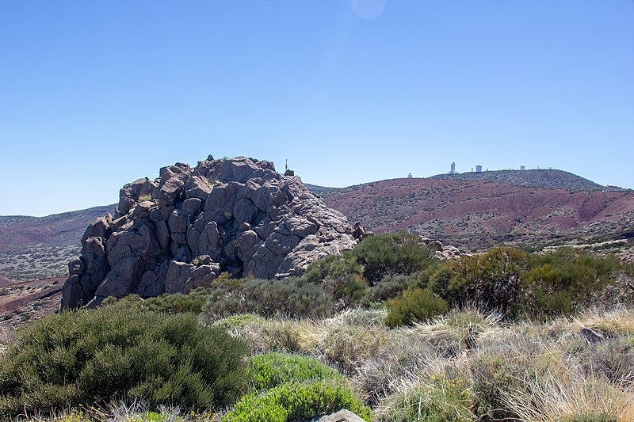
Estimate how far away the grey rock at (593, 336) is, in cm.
554.7
